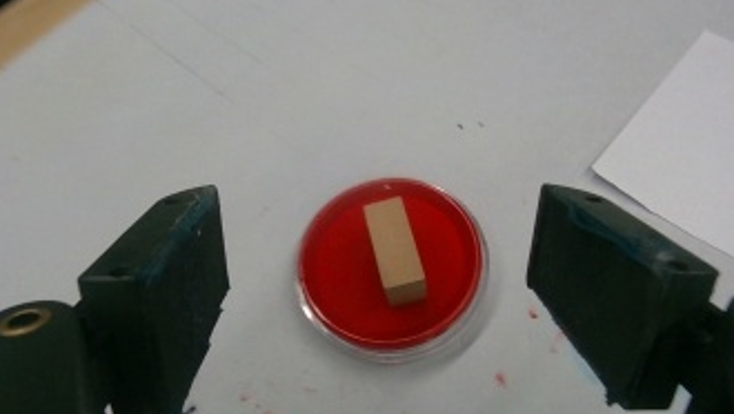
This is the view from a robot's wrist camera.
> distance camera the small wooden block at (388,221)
Approximately 17.9 cm.
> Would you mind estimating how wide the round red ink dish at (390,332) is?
About 7.6 cm, judging by the image.
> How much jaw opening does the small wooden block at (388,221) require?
Maybe 1.5 cm.
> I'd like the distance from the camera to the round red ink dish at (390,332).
About 18.5 cm.
